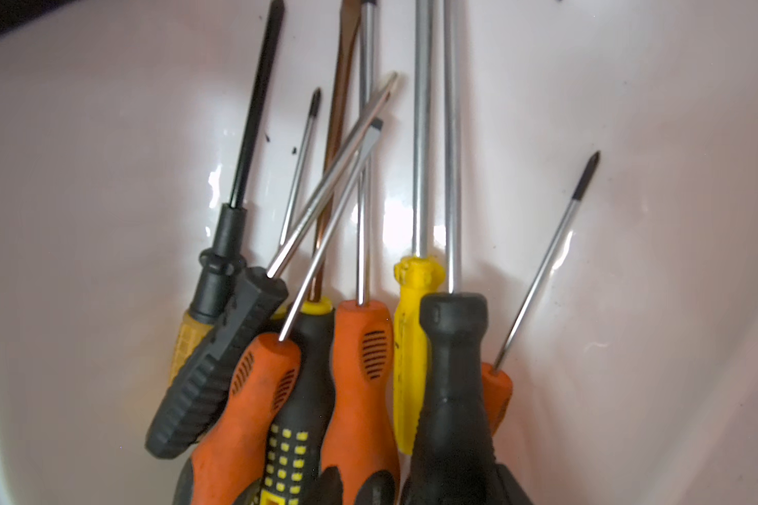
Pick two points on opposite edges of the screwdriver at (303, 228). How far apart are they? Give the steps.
True size ≈ 14.3 cm
Edges: (158, 457), (391, 91)
Size in the image = √((391 - 158)² + (457 - 91)²) = 434 px
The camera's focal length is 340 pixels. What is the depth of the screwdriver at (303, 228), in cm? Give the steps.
Depth = focal length × true size / size in the image = 340 × 14.3 / 434 = 11.2 cm
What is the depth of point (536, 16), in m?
0.10
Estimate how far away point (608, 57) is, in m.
0.10
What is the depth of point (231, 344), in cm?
11.6
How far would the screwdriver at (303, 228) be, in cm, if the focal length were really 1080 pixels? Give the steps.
Depth = focal length × true size / size in the image = 1080 × 14.3 / 434 = 35.6 cm
